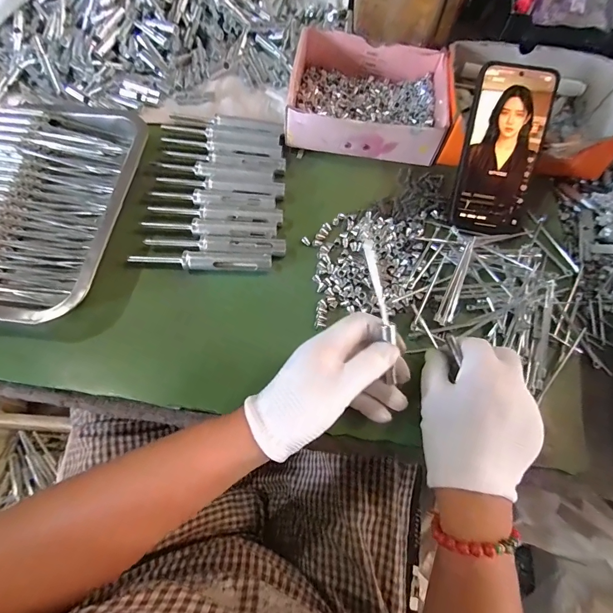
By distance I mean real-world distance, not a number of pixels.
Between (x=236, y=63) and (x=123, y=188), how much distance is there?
0.246 m

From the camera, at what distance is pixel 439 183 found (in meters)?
0.408

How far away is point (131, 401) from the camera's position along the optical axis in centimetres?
31.8

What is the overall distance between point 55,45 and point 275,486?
2.064 ft

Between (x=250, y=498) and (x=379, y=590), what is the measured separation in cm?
18.2

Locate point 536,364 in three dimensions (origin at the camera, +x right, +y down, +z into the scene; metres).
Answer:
(0.211, 0.054, 0.329)

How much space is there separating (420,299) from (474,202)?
0.399ft

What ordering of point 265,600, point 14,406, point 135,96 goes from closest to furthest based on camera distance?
1. point 265,600
2. point 135,96
3. point 14,406

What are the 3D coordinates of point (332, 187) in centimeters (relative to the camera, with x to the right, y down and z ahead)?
(3.0, -13.6, 40.7)

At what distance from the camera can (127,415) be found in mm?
318

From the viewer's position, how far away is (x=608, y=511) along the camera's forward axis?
549 mm

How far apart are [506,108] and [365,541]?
0.465m

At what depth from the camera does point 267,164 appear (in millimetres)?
405

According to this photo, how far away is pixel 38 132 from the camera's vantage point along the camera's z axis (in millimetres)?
400

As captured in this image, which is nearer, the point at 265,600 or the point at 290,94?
the point at 265,600

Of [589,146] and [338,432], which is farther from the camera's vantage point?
[589,146]

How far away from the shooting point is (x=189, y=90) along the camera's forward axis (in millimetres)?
457

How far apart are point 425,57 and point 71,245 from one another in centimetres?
46.4

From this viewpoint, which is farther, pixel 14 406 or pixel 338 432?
pixel 14 406

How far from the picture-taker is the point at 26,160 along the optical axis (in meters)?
0.387

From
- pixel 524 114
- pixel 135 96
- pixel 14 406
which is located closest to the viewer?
pixel 524 114

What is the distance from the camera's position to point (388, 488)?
1.286 ft

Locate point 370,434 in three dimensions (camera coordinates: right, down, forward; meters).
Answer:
(0.056, 0.112, 0.314)
